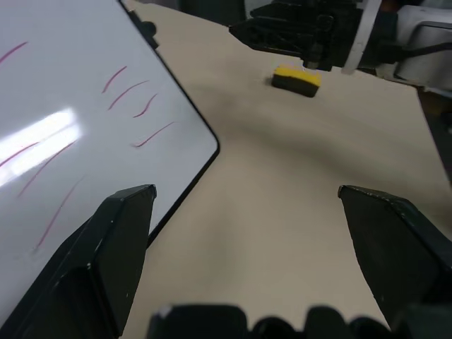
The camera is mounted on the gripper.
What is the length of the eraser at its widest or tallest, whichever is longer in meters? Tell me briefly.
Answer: Approximately 0.073 m.
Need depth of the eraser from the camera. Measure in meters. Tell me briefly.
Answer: Roughly 0.427 m from the viewpoint.
